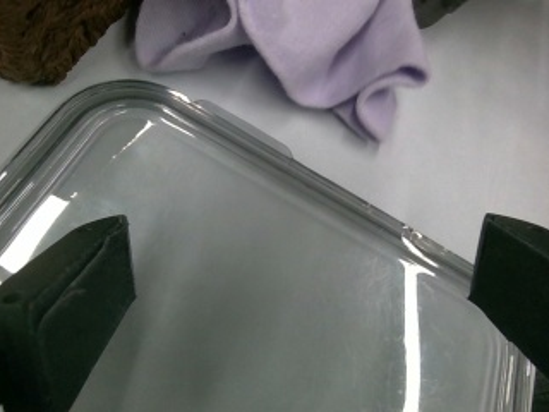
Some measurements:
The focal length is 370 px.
Operator: Give the depth of point <52, 368> relative to the camera. Give it in m. Answer in a sentence.
Robot: From where the picture was taken, point <52, 368> is about 0.060 m away.
Operator: Find the distance between point <359, 119> and the camera. Give it in m. Answer in a sentence.
Robot: In this image, the depth of point <359, 119> is roughly 0.166 m.
Operator: Quick one: depth of point <333, 112> (m)? Answer in a sentence.
Robot: The distance between the camera and point <333, 112> comes out to 0.167 m.
Operator: distance from point <412, 363> to point <52, 368> (m)? Answer in a sentence.
Robot: The 3D distance between point <412, 363> and point <52, 368> comes to 0.126 m.
Operator: Please tell me whether point <307, 212> or point <55, 224> is farther from the camera. Answer in a sentence.
Robot: Between point <307, 212> and point <55, 224>, the more distant from the lens is point <307, 212>.
Operator: If I'm looking through this camera, how far away is point <412, 363> (m)? Answer in a sentence.
Robot: In camera coordinates, point <412, 363> has a depth of 0.142 m.
Operator: Distance of point <410, 375> from the lens (m)? Answer in a sentence.
Robot: Point <410, 375> lies at roughly 0.140 m from the camera.
